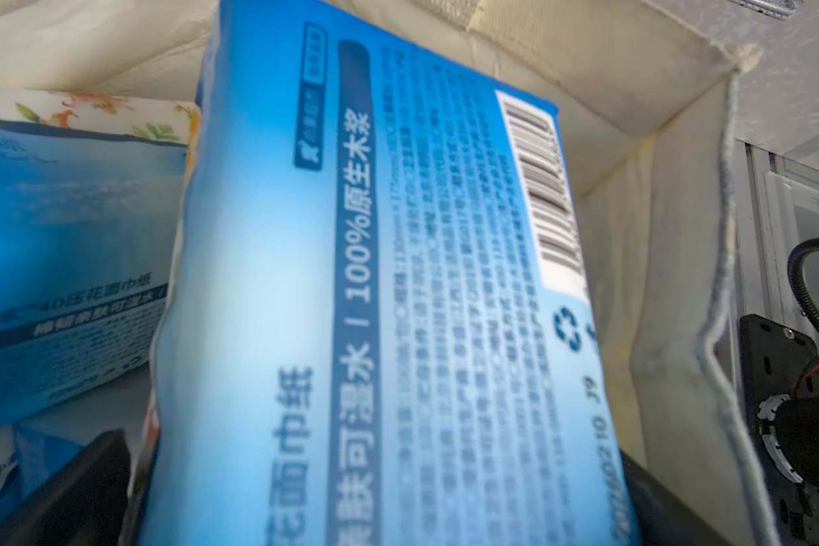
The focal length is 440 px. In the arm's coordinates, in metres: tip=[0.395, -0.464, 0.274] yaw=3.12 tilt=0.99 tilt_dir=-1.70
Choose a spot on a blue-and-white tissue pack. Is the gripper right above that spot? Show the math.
Blue-and-white tissue pack: at (391, 456)
Going straight down, the gripper lands at: (356, 456)
Gap right in the image ≈ -0.001 m
Gap up in the image ≈ -0.001 m
Image right, in the arm's axes = (cos(yaw), sin(yaw)) = (cos(3.12), sin(3.12)) = (-1.000, 0.022)
Image up, in the arm's axes = (-sin(yaw), cos(yaw)) = (-0.022, -1.000)
Move = gap right * image right + gap up * image up = -0.001 * (-1.000, 0.022) + (-0.001) * (-0.022, -1.000) = (0.001, 0.001) m
Target = tip + move = (0.395, -0.464) + (0.001, 0.001) = (0.396, -0.463) m
Distance to move = sqrt(0.001^2 + 0.001^2) = 0.001 m
Lined up (within 0.02 m)? 0.001 < 0.02, so yes
